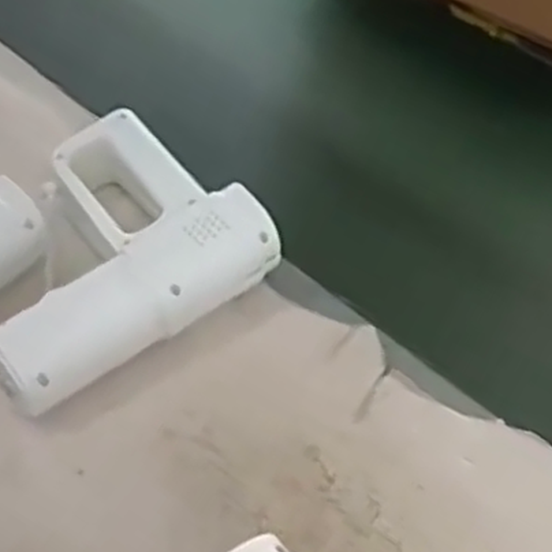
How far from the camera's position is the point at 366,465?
0.529 m

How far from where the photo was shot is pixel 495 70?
0.836m

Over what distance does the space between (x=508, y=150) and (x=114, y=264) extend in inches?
17.24

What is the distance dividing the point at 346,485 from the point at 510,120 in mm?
454

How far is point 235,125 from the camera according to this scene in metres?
0.806

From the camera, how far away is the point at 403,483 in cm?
52.3

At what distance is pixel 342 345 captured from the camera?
588 millimetres

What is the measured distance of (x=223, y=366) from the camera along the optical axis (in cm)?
56.0

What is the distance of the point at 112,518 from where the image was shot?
0.495 metres

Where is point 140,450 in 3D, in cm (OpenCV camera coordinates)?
(-8.9, 11.4, 52.4)

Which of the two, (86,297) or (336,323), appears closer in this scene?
(86,297)

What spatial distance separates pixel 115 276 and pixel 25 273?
82 millimetres

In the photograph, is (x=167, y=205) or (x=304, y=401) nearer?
(x=304, y=401)

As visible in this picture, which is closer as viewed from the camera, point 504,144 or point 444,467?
point 444,467

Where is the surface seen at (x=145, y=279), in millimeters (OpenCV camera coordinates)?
(-89, 3, 553)

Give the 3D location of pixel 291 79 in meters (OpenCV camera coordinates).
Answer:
(0.013, -0.192, 0.823)

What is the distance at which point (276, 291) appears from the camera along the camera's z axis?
0.611m

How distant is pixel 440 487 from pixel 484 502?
2.7 centimetres

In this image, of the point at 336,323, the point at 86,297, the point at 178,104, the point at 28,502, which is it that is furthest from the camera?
the point at 178,104

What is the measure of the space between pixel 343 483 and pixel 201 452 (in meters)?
0.092

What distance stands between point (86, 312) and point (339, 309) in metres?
0.187

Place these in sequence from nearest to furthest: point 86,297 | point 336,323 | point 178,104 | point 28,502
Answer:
point 28,502 → point 86,297 → point 336,323 → point 178,104

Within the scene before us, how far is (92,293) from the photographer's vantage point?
1.781 feet
